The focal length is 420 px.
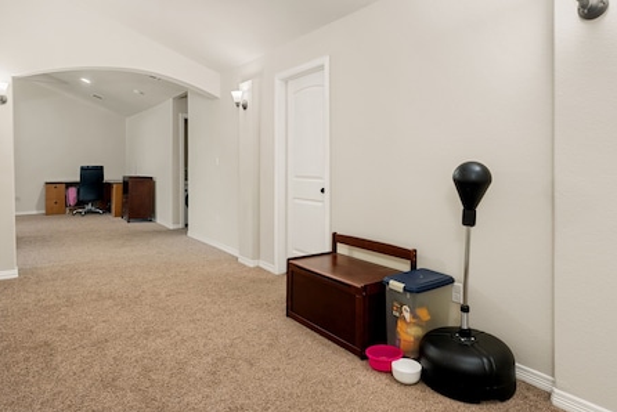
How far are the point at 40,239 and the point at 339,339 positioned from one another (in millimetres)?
5792

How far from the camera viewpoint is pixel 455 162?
101 inches

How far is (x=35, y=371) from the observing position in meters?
2.39

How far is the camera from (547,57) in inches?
82.3

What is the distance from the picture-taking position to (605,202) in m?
1.87

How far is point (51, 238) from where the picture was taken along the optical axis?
6.62m

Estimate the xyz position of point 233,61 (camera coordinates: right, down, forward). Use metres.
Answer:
(-0.93, -1.77, 4.92)

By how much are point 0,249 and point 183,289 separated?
2070 millimetres

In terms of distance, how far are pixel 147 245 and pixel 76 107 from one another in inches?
235

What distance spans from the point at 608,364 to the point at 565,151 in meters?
0.96

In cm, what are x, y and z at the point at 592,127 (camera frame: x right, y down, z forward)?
(127, -36, 187)

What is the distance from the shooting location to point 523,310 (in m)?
2.30

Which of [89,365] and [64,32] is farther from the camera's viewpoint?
[64,32]

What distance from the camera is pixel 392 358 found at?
2.48 metres

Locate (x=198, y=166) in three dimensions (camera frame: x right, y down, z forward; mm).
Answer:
(-1776, -648, 6594)

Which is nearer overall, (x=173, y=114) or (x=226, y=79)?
(x=226, y=79)

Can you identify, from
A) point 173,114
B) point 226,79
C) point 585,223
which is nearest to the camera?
point 585,223

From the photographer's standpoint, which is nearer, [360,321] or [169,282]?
[360,321]

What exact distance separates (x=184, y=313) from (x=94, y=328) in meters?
0.64

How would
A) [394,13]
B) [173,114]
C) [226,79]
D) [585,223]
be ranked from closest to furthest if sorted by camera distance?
1. [585,223]
2. [394,13]
3. [226,79]
4. [173,114]

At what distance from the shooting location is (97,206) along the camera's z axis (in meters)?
10.3

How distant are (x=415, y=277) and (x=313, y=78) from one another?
217 cm

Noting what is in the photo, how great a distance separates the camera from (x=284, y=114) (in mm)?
4258
